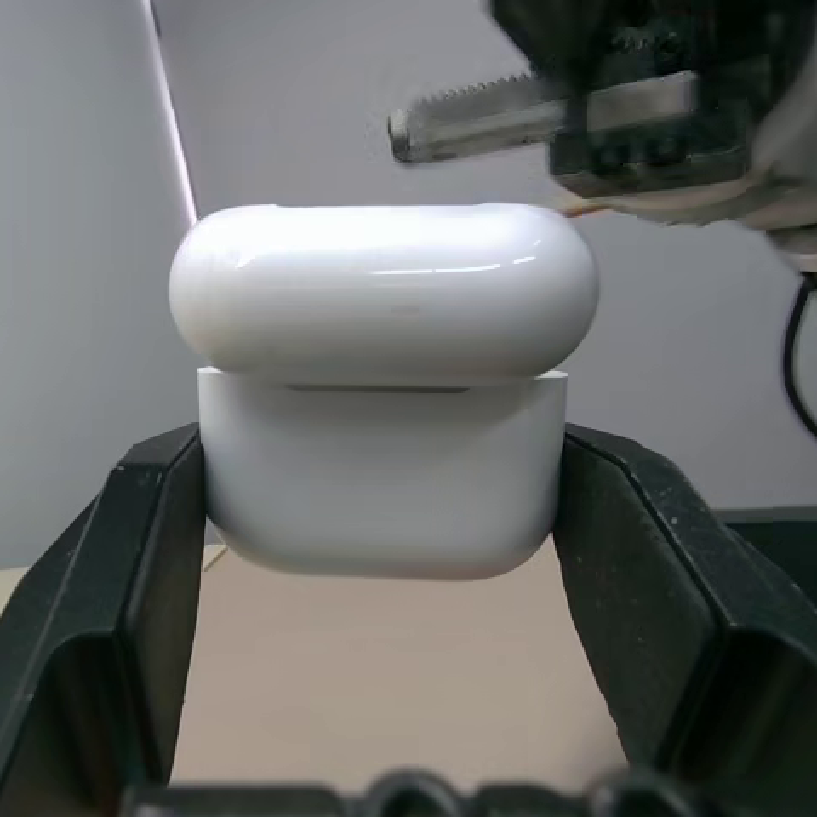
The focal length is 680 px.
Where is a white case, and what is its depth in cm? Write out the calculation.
Position in the image: (382, 383)
Opposite edges: (382, 206), (387, 577)
Size in the image = sqrt((387 - 382)^2 + (577 - 206)^2) = 371 px
Real size: about 4.7 cm
Distance from the camera = focal length * real size / size in the image = 680 * 4.7 / 371 = 8.6 cm
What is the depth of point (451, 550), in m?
0.087
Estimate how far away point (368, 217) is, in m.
0.074
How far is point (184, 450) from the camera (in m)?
0.087
